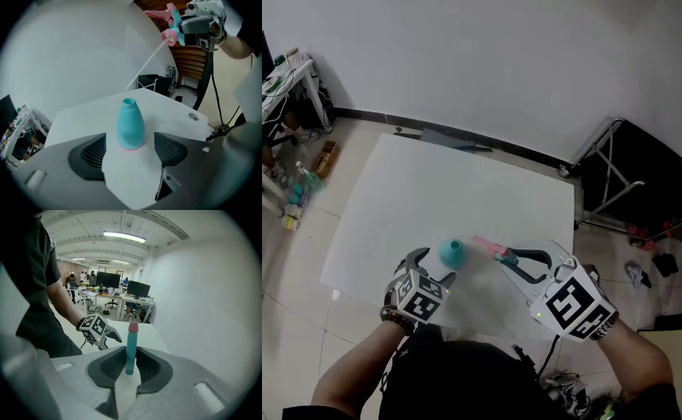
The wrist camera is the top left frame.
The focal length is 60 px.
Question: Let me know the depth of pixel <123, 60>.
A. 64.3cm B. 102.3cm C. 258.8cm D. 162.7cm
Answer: B.

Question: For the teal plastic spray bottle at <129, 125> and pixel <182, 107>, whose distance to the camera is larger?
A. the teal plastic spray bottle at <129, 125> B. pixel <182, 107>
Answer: B.

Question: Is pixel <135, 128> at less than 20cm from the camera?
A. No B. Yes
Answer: B.

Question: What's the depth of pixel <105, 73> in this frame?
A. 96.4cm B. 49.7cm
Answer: A.

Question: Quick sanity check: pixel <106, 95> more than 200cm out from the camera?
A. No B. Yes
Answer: A.

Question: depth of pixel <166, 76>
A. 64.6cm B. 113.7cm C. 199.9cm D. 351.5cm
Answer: C.

